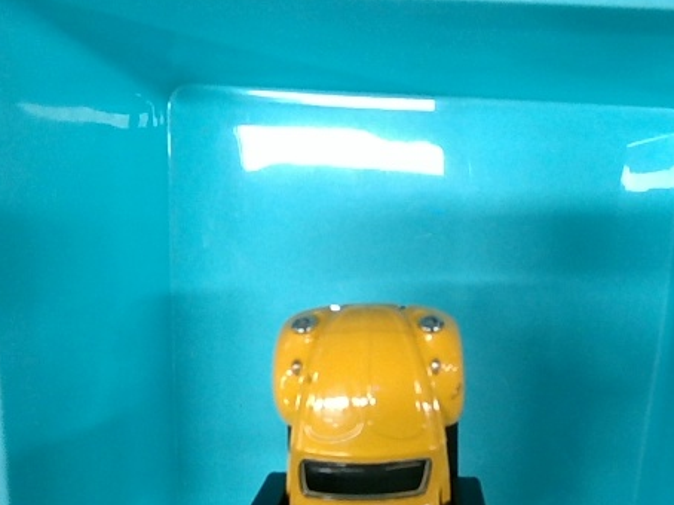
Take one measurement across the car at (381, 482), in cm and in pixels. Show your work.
True span ≈ 3.8 cm
Edges: (287, 482), (452, 482)
Span in the image = 452 − 287 = 165 px
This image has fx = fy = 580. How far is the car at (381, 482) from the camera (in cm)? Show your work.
Distance = focal length × true span / span in the image = 580 × 3.8 / 165 = 13.4 cm
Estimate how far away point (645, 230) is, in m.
0.245
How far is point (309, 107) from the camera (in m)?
0.241
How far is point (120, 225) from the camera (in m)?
0.217
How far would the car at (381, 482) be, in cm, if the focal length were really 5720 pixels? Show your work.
Distance = focal length × true span / span in the image = 5720 × 3.8 / 165 = 131.7 cm
